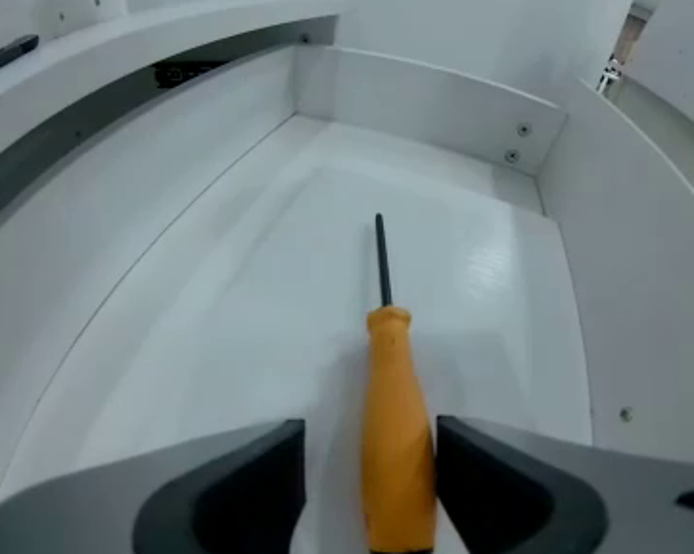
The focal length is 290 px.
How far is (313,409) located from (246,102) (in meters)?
0.238

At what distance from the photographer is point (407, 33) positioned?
541 mm

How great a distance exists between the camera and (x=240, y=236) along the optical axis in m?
0.180

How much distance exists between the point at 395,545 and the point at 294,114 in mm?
361

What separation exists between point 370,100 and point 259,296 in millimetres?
234

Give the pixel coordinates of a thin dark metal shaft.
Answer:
(384, 265)

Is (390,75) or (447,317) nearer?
(447,317)

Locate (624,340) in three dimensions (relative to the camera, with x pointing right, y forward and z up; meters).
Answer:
(0.130, 0.100, -0.030)

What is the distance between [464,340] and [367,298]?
0.174 ft

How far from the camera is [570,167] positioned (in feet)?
0.614

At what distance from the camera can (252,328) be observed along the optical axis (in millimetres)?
135

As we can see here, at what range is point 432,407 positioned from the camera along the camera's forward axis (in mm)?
111

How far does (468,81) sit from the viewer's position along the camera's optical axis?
22.1 centimetres

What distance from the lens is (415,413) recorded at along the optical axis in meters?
0.086

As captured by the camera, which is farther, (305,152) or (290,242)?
(305,152)

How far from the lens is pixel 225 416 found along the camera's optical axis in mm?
109

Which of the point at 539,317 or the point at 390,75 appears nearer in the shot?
the point at 539,317

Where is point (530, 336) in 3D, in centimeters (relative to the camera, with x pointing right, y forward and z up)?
(9.5, 13.3, -3.1)

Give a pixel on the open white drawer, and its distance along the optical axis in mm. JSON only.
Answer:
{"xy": [202, 351], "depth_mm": 128}
